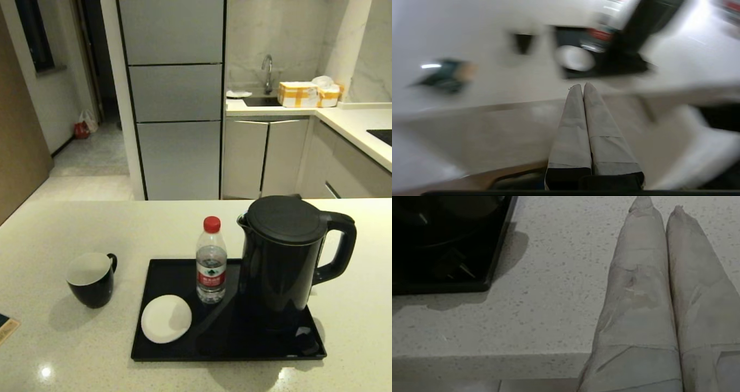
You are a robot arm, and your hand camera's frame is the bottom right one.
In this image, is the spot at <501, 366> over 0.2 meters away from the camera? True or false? True.
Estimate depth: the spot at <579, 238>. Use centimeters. 41.7
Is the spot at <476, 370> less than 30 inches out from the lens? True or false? True.
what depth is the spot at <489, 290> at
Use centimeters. 39.4
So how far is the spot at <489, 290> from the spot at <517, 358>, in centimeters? 7.7
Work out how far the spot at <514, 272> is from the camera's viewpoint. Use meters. 0.403
